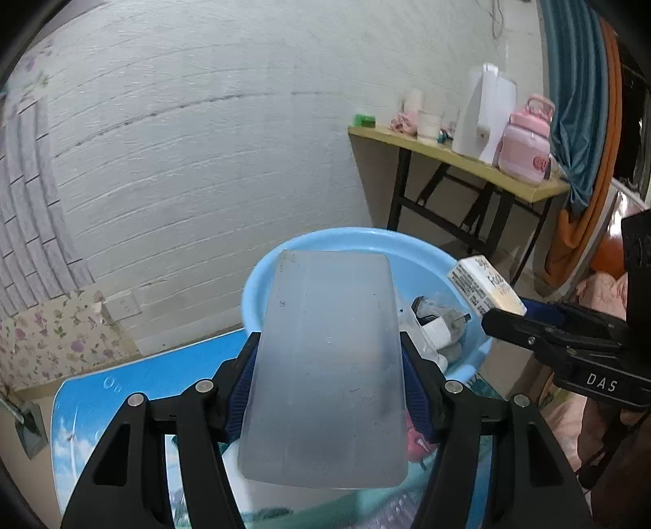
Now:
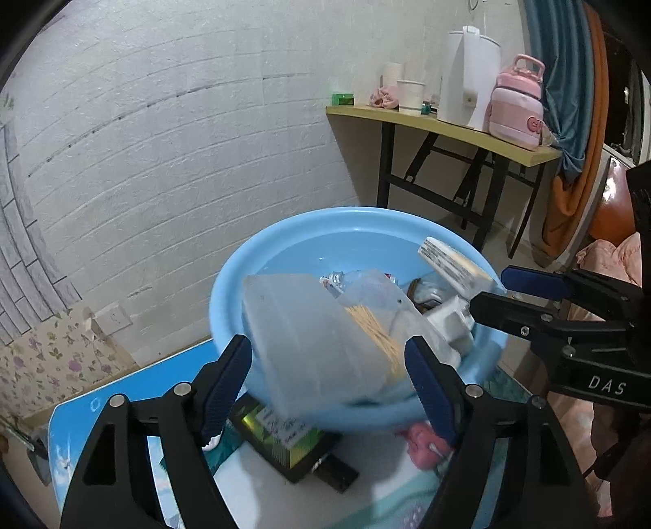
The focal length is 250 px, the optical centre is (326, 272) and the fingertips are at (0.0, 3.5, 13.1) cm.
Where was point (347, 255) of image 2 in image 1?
[361, 271]
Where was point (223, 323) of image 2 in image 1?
[257, 315]
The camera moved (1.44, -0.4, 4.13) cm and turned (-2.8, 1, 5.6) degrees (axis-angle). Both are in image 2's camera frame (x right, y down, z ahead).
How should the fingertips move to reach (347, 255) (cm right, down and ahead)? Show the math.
Match in image 1: (361, 271)
Lens distortion: small
With the camera's turn undone = (361, 271) rotated by (2.8, -1, -5.6) degrees = (356, 256)
Disparity in x = 356 - 347 = 9 px, too small to triangulate
Depth by eye: about 30.6 cm
Right of the camera = (x - centre x) * depth / focal length = (347 - 326) * 30.6 / 250 = 2.6 cm
Down from the camera = (y - centre y) * depth / focal length = (255 - 272) * 30.6 / 250 = -2.1 cm
From the fingertips = (right, down, depth) - fingertips = (2.6, -2.1, 30.6) - (0.0, 3.5, 13.1) = (2.6, -5.6, 17.5) cm
Would the fingertips close on that exact spot? no
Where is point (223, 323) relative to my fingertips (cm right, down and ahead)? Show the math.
Match in image 1: (257, 315)
Lens distortion: too large to triangulate
Depth by eye: about 16.8 cm
Right of the camera: about -7.5 cm
Down from the camera: about 3.7 cm
From the fingertips = (right, down, depth) - fingertips = (-7.5, 3.7, 16.8) - (0.0, 3.5, 13.1) = (-7.5, 0.2, 3.7) cm
Would the fingertips close on that exact spot? no
